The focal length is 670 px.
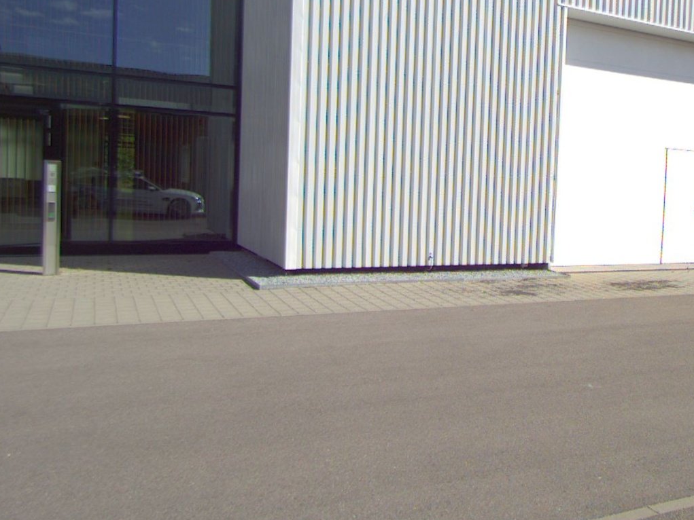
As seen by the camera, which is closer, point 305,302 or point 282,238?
point 305,302

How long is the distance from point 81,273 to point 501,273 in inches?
233

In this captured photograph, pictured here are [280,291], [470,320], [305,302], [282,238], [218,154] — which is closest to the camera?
[470,320]

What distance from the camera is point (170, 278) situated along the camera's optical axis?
935cm

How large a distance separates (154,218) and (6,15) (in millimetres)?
3872

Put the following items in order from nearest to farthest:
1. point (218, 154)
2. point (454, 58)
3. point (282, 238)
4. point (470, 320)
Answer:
point (470, 320) → point (282, 238) → point (454, 58) → point (218, 154)

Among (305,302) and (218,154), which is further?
(218,154)

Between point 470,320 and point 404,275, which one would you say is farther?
point 404,275

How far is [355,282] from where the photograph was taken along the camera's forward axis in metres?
9.29

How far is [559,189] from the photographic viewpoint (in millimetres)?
11848

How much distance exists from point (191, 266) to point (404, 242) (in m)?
3.19

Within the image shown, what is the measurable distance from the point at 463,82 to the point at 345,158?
89.0 inches

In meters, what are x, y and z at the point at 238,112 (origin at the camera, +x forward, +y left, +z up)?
(12.71, 1.95, 2.64)

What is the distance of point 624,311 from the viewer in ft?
25.6

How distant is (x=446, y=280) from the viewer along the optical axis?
957 cm

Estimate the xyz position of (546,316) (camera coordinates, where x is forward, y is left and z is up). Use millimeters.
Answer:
(7499, -2290, -628)

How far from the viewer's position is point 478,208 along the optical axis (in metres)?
10.5

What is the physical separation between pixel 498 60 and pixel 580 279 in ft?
11.9

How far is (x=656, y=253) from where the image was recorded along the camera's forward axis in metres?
12.8

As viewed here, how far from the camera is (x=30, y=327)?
21.6ft

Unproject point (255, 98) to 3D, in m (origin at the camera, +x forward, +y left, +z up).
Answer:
(11.32, 1.49, 2.58)

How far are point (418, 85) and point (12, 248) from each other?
725cm

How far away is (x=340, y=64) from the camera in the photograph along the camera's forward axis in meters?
9.51
